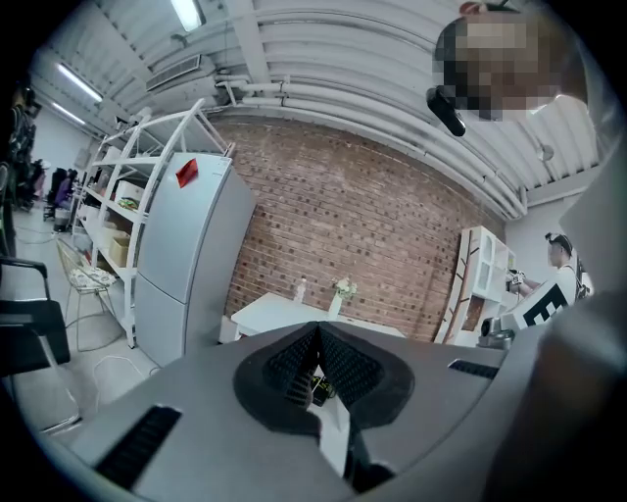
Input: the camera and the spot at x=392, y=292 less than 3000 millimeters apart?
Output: yep
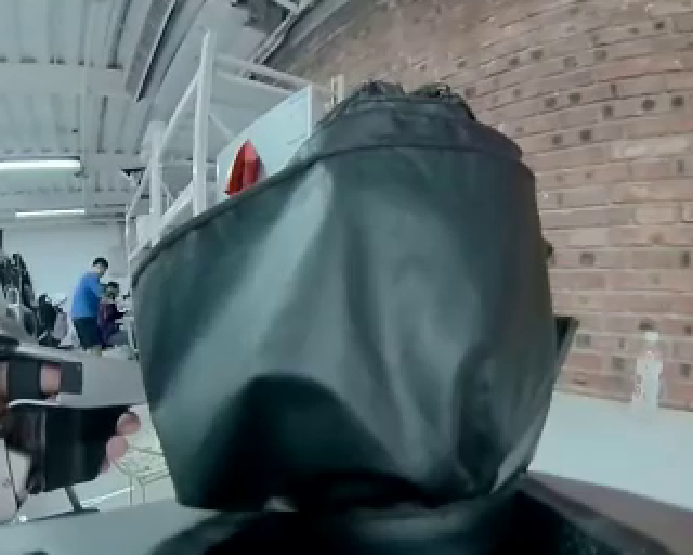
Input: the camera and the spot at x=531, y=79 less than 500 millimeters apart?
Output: nope
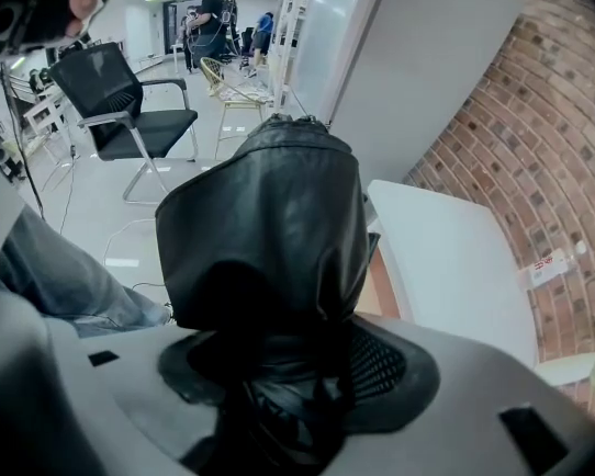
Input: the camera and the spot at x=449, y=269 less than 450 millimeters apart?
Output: yep
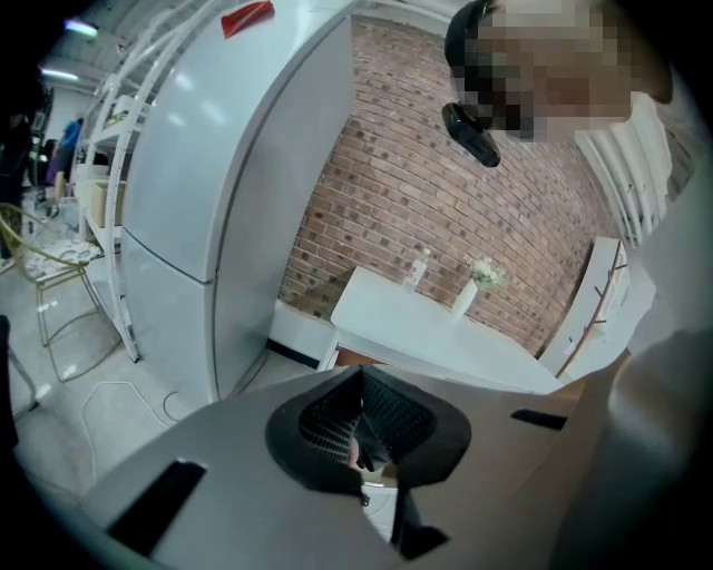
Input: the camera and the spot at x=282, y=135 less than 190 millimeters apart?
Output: nope
